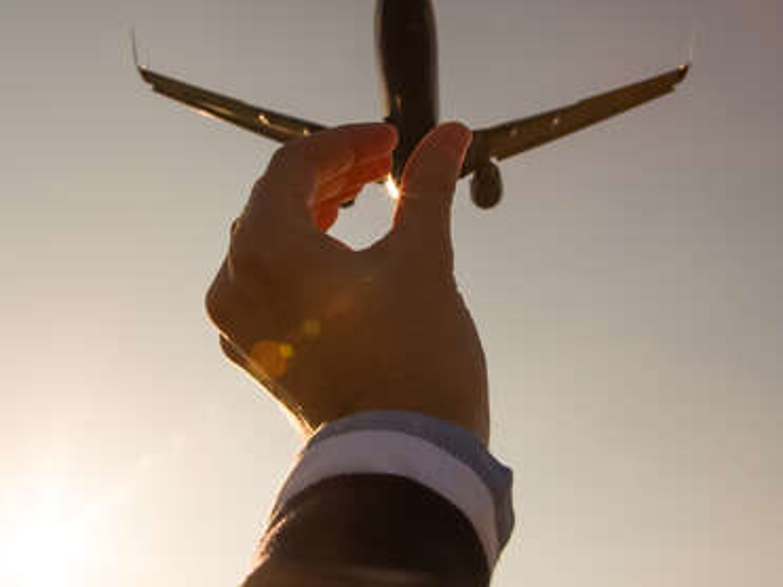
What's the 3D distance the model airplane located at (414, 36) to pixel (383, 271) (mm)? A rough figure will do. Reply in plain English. ~290 millimetres
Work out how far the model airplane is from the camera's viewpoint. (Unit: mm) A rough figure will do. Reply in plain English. I'd estimate 339 millimetres.
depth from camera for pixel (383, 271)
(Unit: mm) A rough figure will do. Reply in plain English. 57 millimetres from the camera.
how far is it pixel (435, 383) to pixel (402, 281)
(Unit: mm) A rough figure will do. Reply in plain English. I'd say 6 millimetres.
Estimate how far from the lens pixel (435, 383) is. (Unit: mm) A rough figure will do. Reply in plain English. Somewhere near 55 millimetres.
